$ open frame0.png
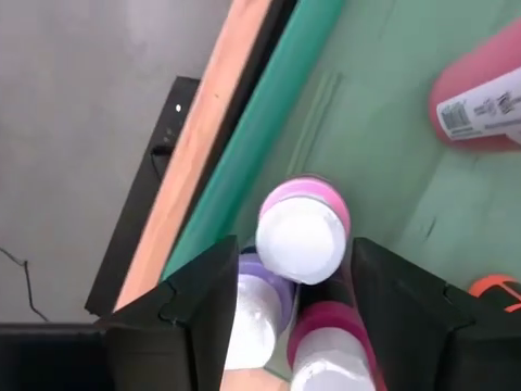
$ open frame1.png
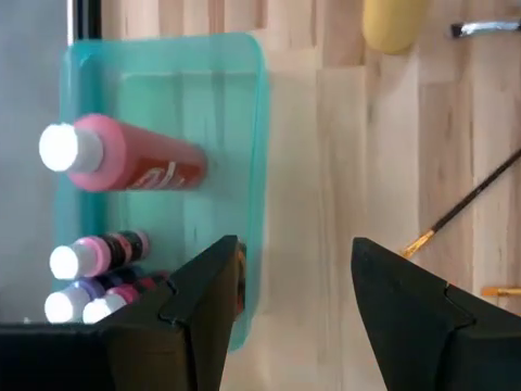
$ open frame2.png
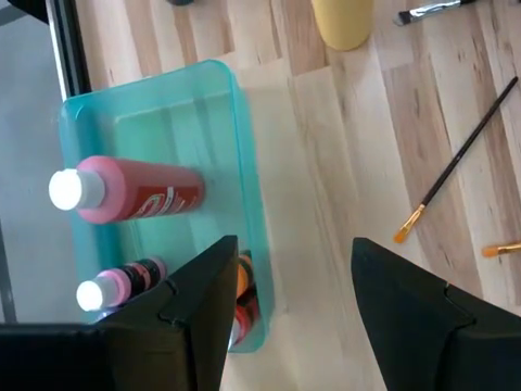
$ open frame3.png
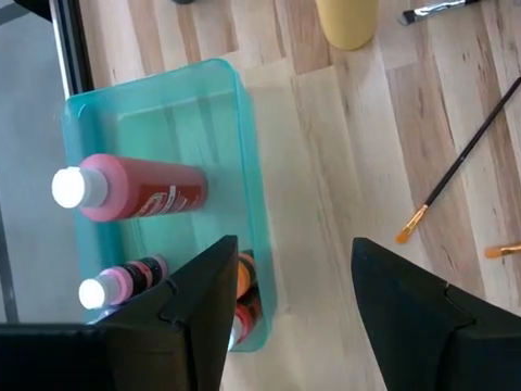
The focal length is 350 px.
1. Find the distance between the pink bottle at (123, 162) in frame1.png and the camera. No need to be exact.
The distance between the lens and the pink bottle at (123, 162) in frame1.png is 9 inches.
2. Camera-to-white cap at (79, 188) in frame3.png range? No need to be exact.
The camera sees the white cap at (79, 188) in frame3.png at a depth of 9 inches.
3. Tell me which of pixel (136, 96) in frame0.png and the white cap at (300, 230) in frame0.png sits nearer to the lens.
Comparing pixel (136, 96) in frame0.png with the white cap at (300, 230) in frame0.png, the nearer to the camera is the white cap at (300, 230) in frame0.png.
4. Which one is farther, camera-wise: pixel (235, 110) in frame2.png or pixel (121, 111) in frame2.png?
Given pixel (235, 110) in frame2.png and pixel (121, 111) in frame2.png, the farther one from the lens is pixel (121, 111) in frame2.png.
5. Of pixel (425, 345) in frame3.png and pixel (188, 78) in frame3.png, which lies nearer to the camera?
Pixel (425, 345) in frame3.png and pixel (188, 78) in frame3.png differ in depth, and the closer of them is pixel (425, 345) in frame3.png.
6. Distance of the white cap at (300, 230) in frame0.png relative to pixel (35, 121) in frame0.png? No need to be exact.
The segment joining pixel (35, 121) in frame0.png and the white cap at (300, 230) in frame0.png has a length of 52 inches.
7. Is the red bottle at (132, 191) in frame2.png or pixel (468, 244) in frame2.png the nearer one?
Of the red bottle at (132, 191) in frame2.png and pixel (468, 244) in frame2.png, the lower depth value goes to the red bottle at (132, 191) in frame2.png.
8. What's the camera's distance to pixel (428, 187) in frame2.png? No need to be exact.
Pixel (428, 187) in frame2.png has a depth from the camera of 12 inches.
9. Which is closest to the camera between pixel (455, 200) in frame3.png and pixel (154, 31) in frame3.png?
Looking at pixel (455, 200) in frame3.png and pixel (154, 31) in frame3.png, what sits nearer the lens is pixel (455, 200) in frame3.png.
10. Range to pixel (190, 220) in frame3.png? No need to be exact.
From where the picture was taken, pixel (190, 220) in frame3.png is about 15 inches away.
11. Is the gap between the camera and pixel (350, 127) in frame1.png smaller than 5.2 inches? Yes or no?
no
